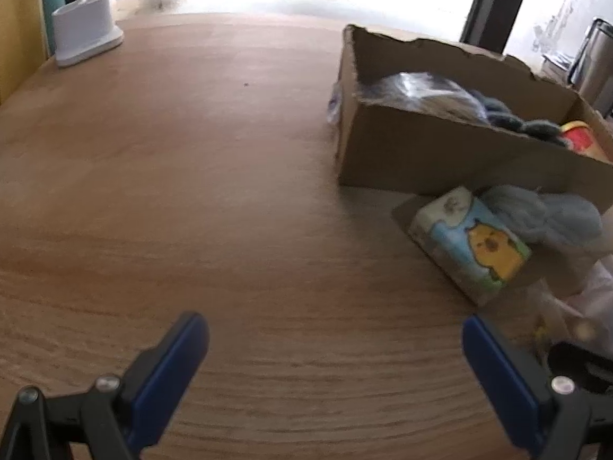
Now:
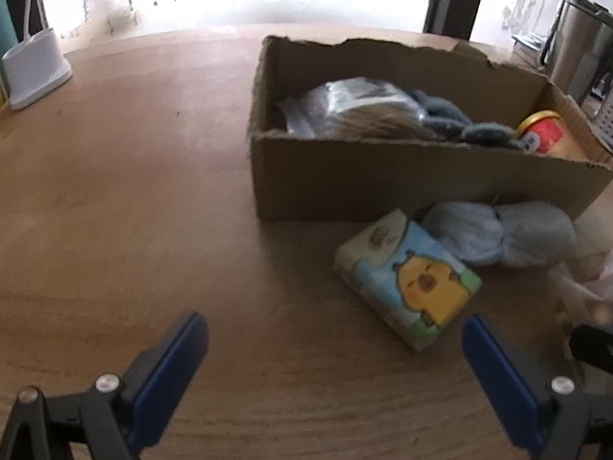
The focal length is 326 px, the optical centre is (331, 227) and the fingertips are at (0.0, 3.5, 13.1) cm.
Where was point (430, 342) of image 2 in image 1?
[493, 296]
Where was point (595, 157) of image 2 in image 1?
out of view
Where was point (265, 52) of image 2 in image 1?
[350, 37]
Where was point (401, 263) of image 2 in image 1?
[470, 228]
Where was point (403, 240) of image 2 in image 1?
[471, 210]
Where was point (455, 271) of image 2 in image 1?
[512, 240]
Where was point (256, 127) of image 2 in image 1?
[357, 96]
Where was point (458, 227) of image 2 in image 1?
[513, 205]
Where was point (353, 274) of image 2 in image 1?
[430, 234]
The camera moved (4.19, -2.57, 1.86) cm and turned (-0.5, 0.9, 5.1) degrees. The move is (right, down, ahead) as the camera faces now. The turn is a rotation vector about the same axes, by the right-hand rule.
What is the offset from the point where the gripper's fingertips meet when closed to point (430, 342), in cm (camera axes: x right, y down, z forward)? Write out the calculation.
Match in image 1: (493, 296)
Lens distortion: noticeable, but triangulation still works here
With the camera's turn undone = (493, 296) rotated by (0.5, -0.9, -5.1) degrees = (492, 278)
Disparity in y = 278 - 342 = -64 px
Pixels from centre = 278 - 227 = 51 px
Depth = (focal length * move down - pixels from centre * move ahead) / disparity = (326 * (-2.57) - 51 * 1.86) / (-64) = (-837.82 - 94.86) / (-64) = -932.68 / (-64) = 14.6 cm
Right of the camera: about 4.8 cm
Down from the camera: about 5.6 cm
Offset = (right, down, depth) - fingertips = (4.8, 5.6, 14.6) - (0.0, 3.5, 13.1) = (4.8, 2.1, 1.5) cm
Is that point where the fingertips would close? no
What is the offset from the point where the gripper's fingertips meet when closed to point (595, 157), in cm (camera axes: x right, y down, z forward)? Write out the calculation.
Match in image 1: out of view, so can't triangulate
Depth by eye: about 19.4 cm
Right of the camera: about 21.3 cm
Down from the camera: about -5.7 cm
Offset = (right, down, depth) - fingertips = (21.3, -5.7, 19.4) - (0.0, 3.5, 13.1) = (21.3, -9.2, 6.3) cm
Is that point where the fingertips would close? no
